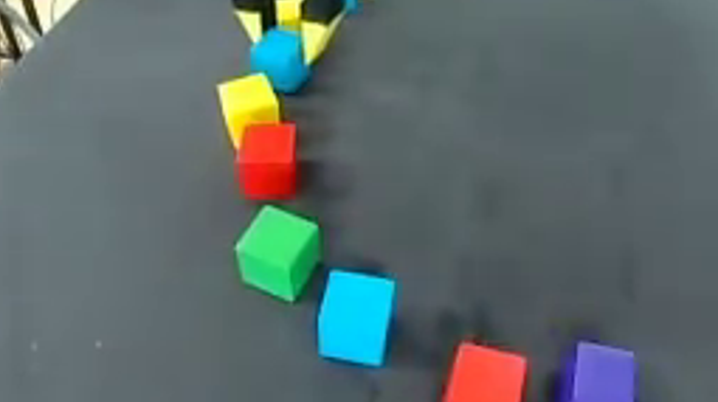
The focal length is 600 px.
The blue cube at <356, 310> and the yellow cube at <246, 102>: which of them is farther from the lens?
the yellow cube
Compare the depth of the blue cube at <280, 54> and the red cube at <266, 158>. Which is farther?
the blue cube
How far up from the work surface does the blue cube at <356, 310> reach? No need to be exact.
3 cm
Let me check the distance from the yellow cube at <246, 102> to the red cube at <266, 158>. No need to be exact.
5 cm
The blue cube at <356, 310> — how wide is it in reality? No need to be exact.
3 cm
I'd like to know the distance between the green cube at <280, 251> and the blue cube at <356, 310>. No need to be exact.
5 cm
